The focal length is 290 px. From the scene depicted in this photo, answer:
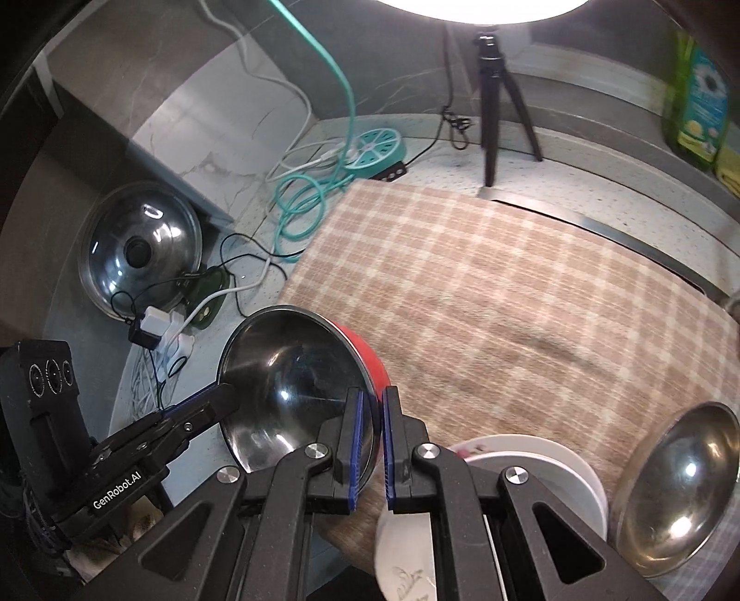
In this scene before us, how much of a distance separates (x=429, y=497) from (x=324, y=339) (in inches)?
4.30

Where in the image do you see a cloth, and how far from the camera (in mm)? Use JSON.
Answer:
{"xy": [508, 286], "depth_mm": 257}

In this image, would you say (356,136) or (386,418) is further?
(356,136)

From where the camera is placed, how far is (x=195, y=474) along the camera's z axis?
38.9 cm

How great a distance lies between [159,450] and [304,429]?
9.0 centimetres

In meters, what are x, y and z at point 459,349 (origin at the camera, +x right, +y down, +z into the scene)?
(0.081, 0.026, 0.257)

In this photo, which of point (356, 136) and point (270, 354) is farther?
point (356, 136)

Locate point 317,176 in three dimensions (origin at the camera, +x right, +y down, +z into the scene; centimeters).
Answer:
(-10.4, -28.0, 49.7)

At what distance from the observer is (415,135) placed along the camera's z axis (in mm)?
426

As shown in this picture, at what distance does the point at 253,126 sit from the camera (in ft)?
1.38

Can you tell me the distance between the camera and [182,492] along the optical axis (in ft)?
1.28

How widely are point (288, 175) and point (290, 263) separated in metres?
0.14

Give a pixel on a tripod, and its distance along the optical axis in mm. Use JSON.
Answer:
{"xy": [490, 100], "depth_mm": 232}

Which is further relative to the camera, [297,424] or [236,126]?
[236,126]

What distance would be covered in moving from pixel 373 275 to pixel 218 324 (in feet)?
1.08

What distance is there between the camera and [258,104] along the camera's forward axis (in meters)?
0.40

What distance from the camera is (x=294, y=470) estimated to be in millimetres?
69

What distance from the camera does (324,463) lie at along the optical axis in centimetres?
7.5

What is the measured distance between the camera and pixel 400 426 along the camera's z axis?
0.09 meters
